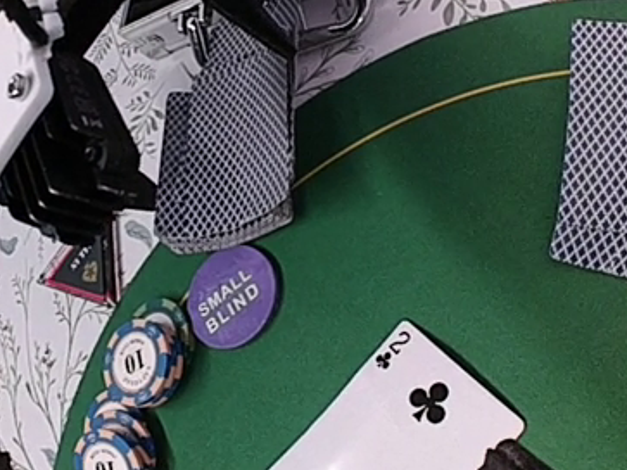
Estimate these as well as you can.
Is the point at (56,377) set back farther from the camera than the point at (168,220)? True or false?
true
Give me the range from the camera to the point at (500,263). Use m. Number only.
0.207
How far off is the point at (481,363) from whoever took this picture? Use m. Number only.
0.199
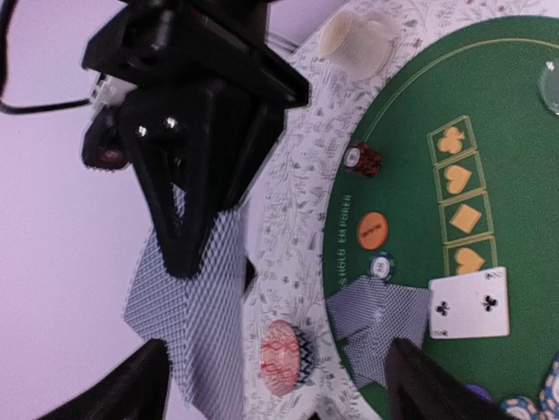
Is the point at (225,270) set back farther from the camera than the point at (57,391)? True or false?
false
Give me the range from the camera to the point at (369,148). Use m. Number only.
0.374
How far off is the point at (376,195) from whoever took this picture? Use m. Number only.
0.384
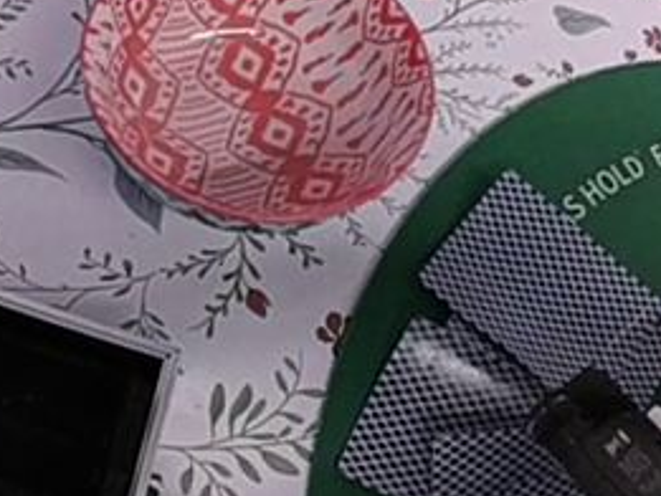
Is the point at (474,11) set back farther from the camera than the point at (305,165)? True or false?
true
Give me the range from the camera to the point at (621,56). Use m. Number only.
0.395
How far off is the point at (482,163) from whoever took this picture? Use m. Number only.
0.345
